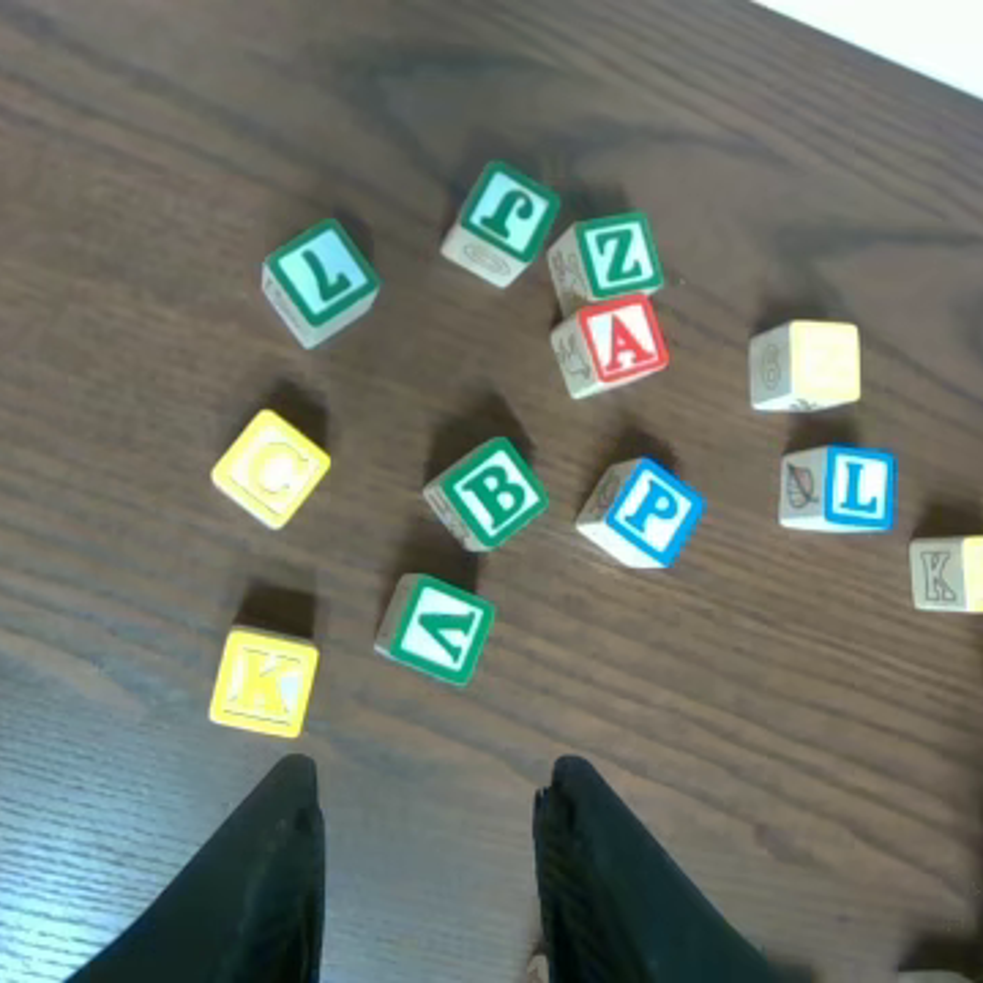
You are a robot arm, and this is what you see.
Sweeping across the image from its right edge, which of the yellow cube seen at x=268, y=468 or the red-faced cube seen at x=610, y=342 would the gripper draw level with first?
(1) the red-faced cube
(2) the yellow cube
(1)
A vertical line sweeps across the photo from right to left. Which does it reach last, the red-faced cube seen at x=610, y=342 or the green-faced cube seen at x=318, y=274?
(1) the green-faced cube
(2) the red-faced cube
(1)
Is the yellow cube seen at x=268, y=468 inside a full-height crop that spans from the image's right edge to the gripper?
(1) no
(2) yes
(1)
